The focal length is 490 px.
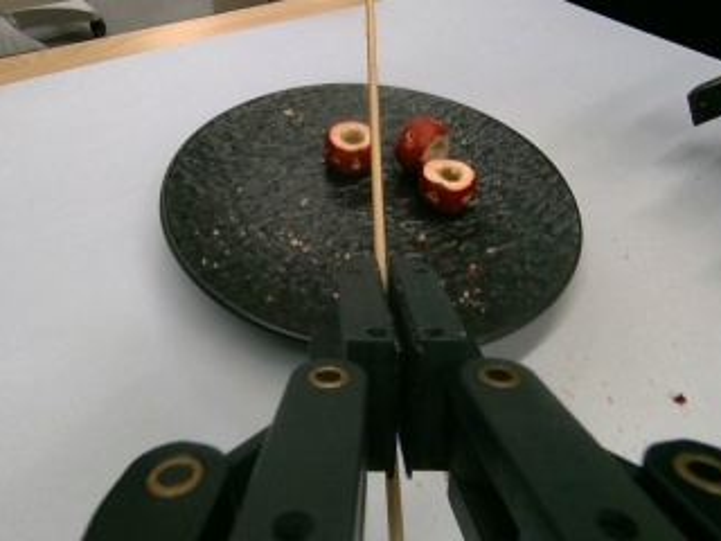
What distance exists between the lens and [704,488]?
0.06 metres

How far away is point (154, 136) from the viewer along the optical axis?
0.30 m

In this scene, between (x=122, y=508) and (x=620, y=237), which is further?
(x=620, y=237)

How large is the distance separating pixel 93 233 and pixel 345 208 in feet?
0.42

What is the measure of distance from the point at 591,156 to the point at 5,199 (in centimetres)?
35.3

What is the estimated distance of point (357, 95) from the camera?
0.31m

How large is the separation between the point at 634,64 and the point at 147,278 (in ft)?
1.44

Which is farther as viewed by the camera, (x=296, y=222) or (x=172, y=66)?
(x=172, y=66)

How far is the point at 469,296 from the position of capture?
0.22 metres

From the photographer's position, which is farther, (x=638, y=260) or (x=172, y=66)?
(x=172, y=66)

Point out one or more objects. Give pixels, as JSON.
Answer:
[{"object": "thin wooden skewer", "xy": [375, 127]}]

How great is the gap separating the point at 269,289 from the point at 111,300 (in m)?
0.07

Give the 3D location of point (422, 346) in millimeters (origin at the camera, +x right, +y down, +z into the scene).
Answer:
(9, 12, 77)

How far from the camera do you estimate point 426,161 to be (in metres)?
0.27

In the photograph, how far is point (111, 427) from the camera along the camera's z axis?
0.17 m

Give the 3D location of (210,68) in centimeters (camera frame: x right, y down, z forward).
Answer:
(-11.4, -15.3, 36.5)

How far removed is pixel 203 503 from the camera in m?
0.05

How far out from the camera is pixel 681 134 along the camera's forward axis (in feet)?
1.18
